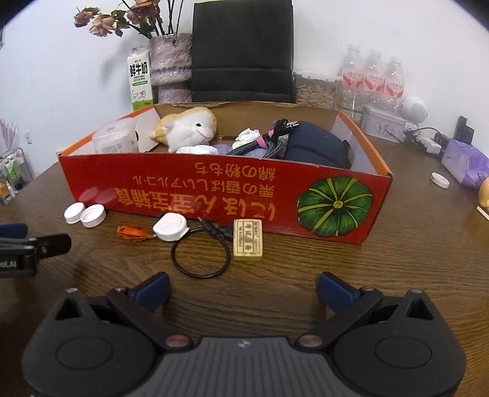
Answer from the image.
Ignore everything else; how wide is the small tan block at pixel (247,239)?
2.2 cm
In three-dimensional space, how far apart are the red cardboard box at pixel (183,192) and the black chair at pixel (241,49)?
45.5 cm
how far apart the orange trinket at pixel (133,233) and the small tan block at pixel (247,239)
9.9 cm
Pick the farther one: the red cardboard box at pixel (183,192) or the plush sheep at pixel (186,128).
the plush sheep
How far apart, point to point, are the plush sheep at pixel (186,128) and the white charger at pixel (170,227)?
14.9 cm
Need the farther of the black chair at pixel (241,49) and the white charger at pixel (170,227) from the camera.
the black chair
Give me the range from the camera to the orange trinket at pixel (133,233).
18.0 cm
